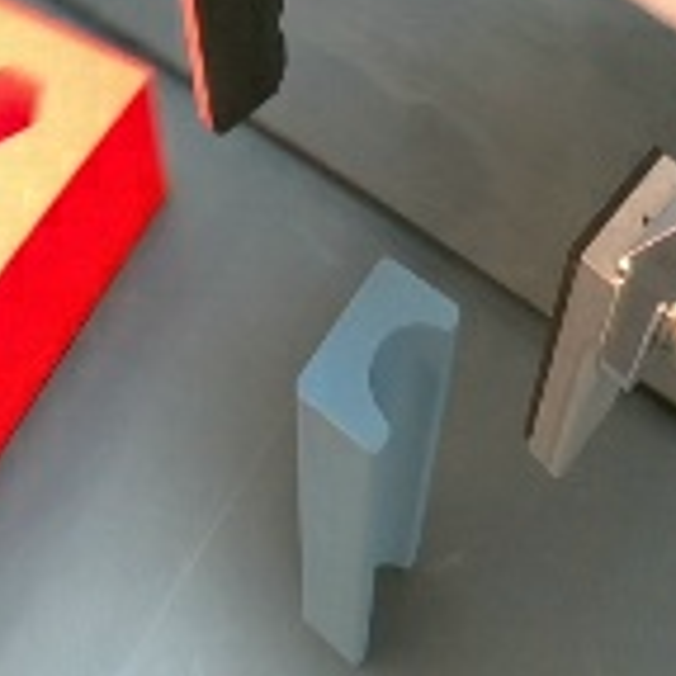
Distance of the spot at (82, 347) from the lens in cm? 29.4 cm
what depth is the spot at (186, 579) at
Give it in cm. 24.9 cm
Can you tell me which is farther away, the spot at (465, 229) or the spot at (560, 522)? the spot at (465, 229)
What distance separates the spot at (139, 271) from the camera in cm? 31.2 cm
What's the range from the camera to the spot at (626, 347) in cm? 12.0 cm
Give me the range from the camera to the spot at (243, 588). Give it in cm. 24.8 cm
